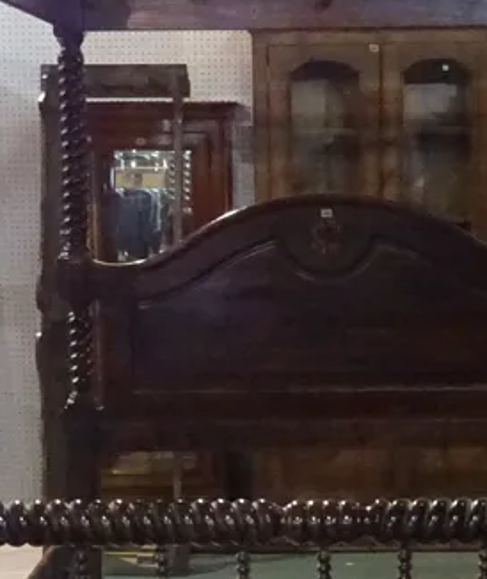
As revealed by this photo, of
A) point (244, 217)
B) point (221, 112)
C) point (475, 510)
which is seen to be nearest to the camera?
point (475, 510)

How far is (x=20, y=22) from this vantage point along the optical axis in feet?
12.1

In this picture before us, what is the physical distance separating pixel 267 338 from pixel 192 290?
0.22 m

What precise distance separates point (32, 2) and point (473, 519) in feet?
5.00

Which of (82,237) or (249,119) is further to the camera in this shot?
(249,119)

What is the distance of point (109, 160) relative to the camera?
11.2 feet

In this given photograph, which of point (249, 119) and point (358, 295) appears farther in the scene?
point (249, 119)

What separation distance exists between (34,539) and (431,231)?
1364 millimetres

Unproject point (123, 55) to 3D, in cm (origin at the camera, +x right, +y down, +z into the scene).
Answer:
(-38, -74, 367)

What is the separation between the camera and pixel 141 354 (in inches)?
110

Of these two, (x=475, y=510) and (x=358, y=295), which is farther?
(x=358, y=295)

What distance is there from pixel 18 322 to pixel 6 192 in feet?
1.39

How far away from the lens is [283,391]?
2.82m

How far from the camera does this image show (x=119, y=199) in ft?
11.3

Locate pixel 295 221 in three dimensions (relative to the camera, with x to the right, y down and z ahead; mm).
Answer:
(127, -164, 2749)

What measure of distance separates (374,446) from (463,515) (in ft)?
3.67

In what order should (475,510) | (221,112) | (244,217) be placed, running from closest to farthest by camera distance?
(475,510)
(244,217)
(221,112)

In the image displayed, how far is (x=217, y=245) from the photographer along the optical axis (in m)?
2.74

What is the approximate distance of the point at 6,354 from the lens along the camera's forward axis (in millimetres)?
3800

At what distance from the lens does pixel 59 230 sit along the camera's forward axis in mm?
3445

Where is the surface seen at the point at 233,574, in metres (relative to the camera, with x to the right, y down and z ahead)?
(-0.03, 0.83, 3.32)

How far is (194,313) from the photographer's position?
2.79 metres

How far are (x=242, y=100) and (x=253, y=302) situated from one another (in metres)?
1.08
